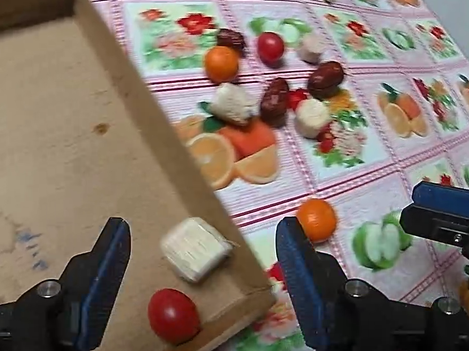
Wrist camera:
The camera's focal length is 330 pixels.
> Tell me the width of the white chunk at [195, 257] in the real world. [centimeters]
3 centimeters
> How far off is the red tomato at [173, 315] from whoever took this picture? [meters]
0.17 meters
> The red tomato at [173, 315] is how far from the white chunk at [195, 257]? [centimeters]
4 centimeters
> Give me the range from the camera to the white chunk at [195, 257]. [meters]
0.18 meters
